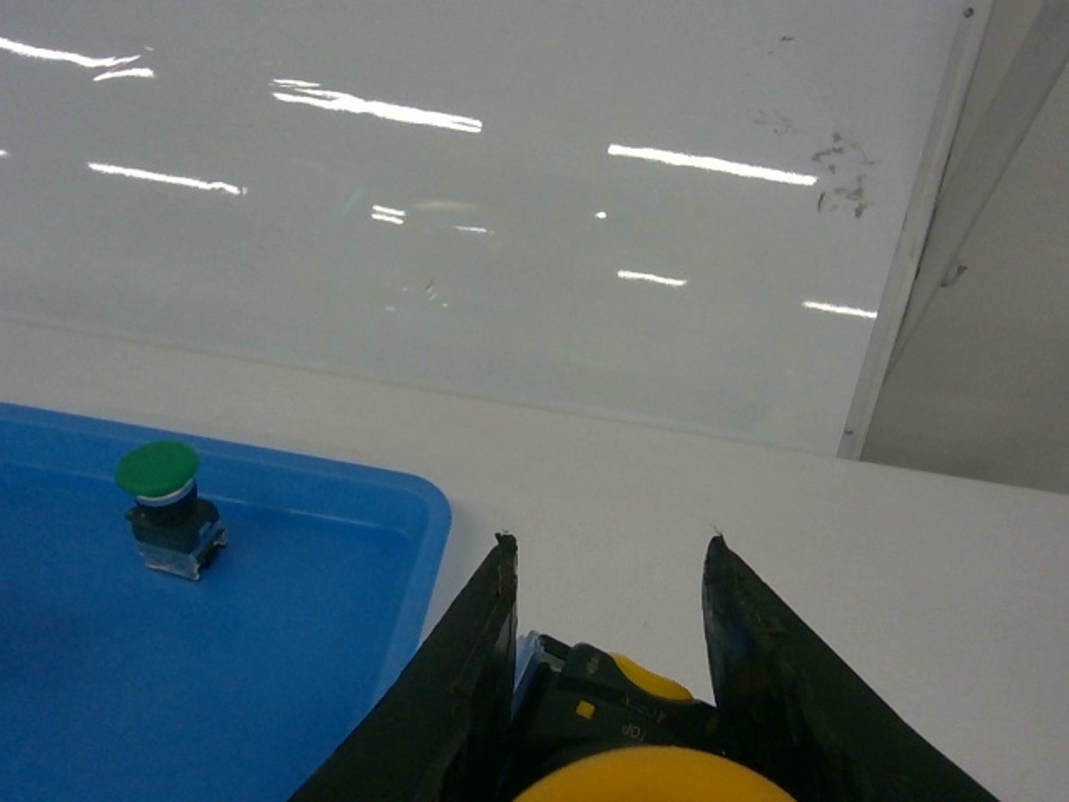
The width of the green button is 3.7 cm.
